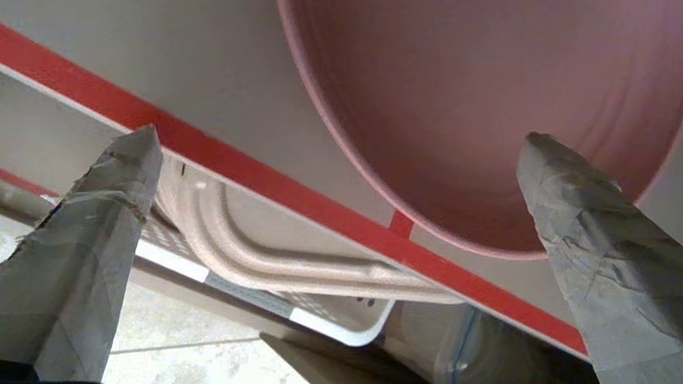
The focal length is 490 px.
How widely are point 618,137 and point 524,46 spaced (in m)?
0.058

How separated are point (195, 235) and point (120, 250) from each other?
0.156 metres

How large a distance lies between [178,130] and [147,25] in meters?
0.031

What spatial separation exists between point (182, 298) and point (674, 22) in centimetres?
48.2

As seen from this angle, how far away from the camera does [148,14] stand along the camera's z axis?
133 millimetres

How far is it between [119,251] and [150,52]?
2.52 inches

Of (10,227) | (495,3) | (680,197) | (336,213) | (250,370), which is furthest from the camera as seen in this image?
(250,370)

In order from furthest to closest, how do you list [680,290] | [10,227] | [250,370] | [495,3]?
[250,370] > [10,227] > [495,3] > [680,290]

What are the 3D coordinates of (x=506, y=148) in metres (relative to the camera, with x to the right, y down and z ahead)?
(0.065, -0.017, 0.201)

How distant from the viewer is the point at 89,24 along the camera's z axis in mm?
126

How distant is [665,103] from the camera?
0.219 metres

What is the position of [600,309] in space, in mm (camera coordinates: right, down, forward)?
(52, 23, 103)

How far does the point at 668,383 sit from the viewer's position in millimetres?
84

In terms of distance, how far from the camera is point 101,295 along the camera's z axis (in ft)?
0.294

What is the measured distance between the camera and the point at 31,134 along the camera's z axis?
1.551 feet

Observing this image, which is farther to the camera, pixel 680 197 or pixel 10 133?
pixel 10 133

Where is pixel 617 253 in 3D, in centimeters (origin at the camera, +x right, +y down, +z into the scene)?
(5.2, 1.2, 9.8)

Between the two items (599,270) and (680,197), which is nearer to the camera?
(599,270)

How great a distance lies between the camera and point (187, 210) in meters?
0.249

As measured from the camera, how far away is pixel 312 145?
0.531 ft

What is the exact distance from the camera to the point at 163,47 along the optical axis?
5.36 inches

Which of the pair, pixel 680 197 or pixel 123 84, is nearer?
pixel 123 84
